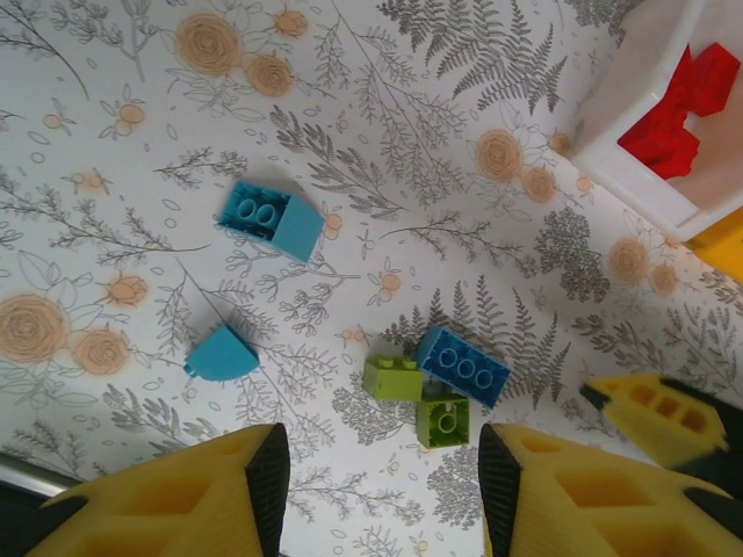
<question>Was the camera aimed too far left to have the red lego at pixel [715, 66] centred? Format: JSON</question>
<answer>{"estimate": "yes"}</answer>
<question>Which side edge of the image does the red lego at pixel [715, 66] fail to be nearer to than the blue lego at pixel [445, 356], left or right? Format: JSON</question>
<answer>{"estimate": "left"}</answer>
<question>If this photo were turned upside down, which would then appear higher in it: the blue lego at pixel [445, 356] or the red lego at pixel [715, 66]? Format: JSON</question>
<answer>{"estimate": "the blue lego"}</answer>
